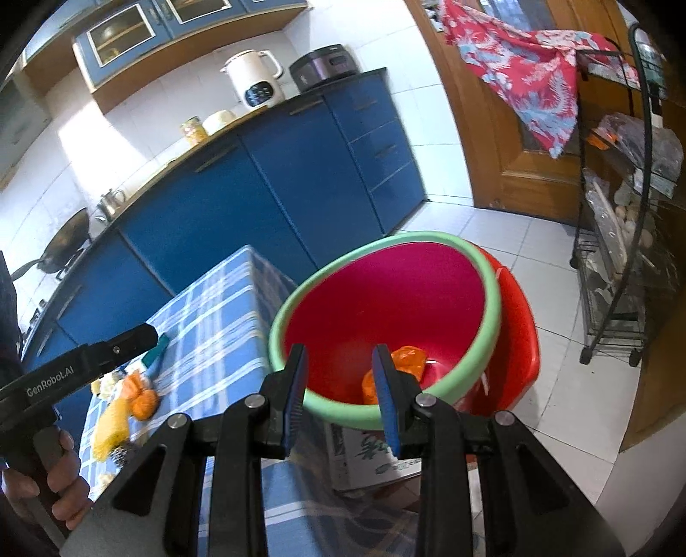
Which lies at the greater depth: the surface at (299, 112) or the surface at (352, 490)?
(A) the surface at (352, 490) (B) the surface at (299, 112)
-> B
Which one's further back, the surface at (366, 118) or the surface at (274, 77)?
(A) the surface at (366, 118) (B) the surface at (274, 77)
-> A
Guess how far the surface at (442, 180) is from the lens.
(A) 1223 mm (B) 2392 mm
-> A
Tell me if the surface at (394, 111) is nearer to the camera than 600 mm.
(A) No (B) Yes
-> A
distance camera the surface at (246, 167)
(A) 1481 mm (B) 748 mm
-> B
